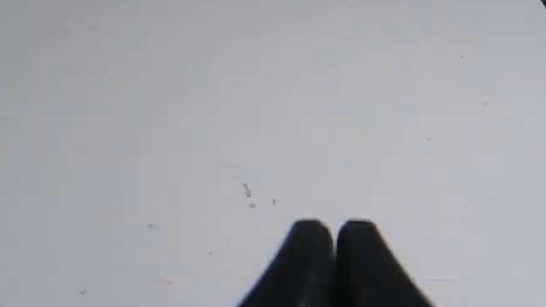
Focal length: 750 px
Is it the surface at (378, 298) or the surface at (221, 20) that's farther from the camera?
the surface at (221, 20)

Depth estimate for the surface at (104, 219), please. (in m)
approx. 0.344 m

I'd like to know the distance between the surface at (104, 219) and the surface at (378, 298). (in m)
approx. 0.269 m

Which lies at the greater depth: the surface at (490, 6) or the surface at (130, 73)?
the surface at (490, 6)

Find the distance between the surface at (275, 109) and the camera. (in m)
approx. 0.422 m

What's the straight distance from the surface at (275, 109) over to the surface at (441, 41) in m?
approx. 0.145 m

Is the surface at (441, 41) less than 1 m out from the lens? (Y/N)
Y

